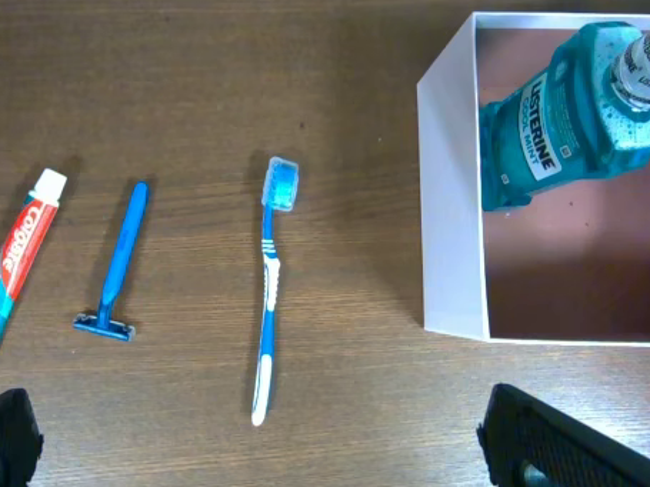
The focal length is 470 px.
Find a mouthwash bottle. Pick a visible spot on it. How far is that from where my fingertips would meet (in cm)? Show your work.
Where the fingertips would meet: pixel (259, 412), depth ~ 9.5 cm
Mouthwash bottle: pixel (572, 130), depth ~ 23.3 cm
Forward = object depth - fingertip depth = 23.3 - 9.5 = 13.8 cm
Right of the fingertips ~ 15.7 cm
Down from the fingertips ~ -9.3 cm
Straight-line distance = sqrt(forward**2 + right**2 + down**2) = sqrt(13.8**2 + 15.7**2 + (-9.3)**2) = 22.9 cm
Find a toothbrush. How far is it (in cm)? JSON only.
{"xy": [280, 187], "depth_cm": 33.3}
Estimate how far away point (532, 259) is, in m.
0.344
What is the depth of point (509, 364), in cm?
33.6
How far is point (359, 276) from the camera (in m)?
0.342
